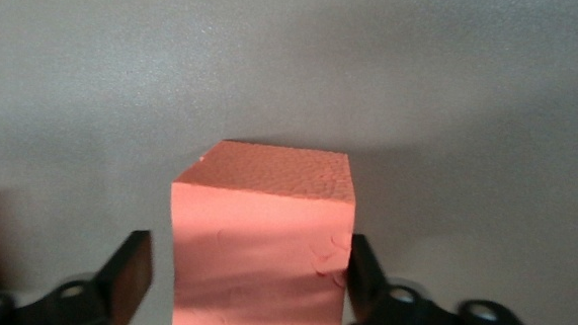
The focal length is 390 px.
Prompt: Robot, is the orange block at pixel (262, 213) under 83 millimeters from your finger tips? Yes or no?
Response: Yes.

